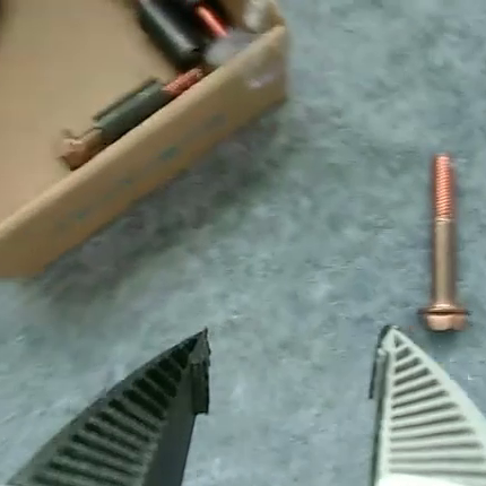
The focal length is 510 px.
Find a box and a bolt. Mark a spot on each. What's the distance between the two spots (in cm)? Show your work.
Box: at (114, 181), depth ≈ 20.3 cm
Bolt: at (442, 242), depth ≈ 21.0 cm
Gap in the image plane ≈ 13.5 cm
Depth gap = 21.0 - 20.3 = 0.7 cm
Total distance = sqrt(gap in the image plane^2 + depth gap^2) = sqrt(13.5^2 + 0.7^2) = 13.5 cm
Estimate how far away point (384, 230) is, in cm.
22.1
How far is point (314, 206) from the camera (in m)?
0.226
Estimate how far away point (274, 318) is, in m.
0.223
